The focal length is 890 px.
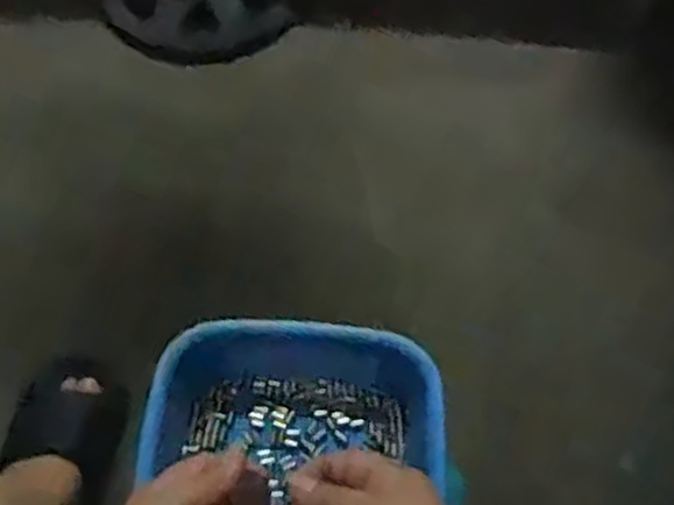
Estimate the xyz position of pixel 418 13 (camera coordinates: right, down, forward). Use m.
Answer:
(0.100, -0.298, 1.154)

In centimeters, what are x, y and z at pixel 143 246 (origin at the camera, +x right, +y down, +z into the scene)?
(-21.6, -0.6, 97.9)

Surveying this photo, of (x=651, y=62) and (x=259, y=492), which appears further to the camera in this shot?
(x=651, y=62)

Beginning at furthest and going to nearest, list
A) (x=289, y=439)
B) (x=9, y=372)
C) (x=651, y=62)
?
(x=651, y=62) > (x=9, y=372) > (x=289, y=439)

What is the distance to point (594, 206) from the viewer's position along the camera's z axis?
1041 millimetres

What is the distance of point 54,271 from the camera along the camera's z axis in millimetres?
935

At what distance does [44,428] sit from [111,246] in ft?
0.684

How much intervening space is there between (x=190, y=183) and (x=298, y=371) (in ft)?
1.264

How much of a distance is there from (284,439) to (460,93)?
623 millimetres

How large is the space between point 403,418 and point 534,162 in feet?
1.715

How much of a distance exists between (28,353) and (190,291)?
7.57 inches

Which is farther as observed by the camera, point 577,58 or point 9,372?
point 577,58

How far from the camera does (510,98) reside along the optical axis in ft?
3.670

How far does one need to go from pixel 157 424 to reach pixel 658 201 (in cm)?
62.3

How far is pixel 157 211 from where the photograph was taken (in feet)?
3.231

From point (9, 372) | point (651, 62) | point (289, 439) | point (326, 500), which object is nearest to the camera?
point (326, 500)

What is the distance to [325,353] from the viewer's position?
684mm

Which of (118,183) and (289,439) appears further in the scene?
(118,183)

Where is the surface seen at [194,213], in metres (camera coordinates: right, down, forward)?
(-0.162, -0.043, 1.006)

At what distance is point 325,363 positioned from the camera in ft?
2.241

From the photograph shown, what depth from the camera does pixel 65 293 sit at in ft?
3.065

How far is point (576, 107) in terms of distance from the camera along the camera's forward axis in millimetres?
1066

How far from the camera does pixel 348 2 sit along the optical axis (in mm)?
1177
